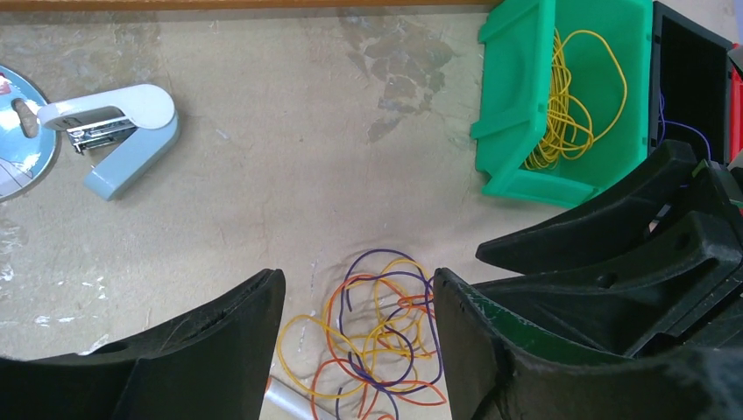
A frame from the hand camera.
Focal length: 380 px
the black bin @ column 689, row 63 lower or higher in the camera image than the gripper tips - Higher
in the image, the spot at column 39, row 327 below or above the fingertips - Below
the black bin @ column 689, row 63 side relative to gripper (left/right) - Right
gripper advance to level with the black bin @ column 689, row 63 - 11.4 inches
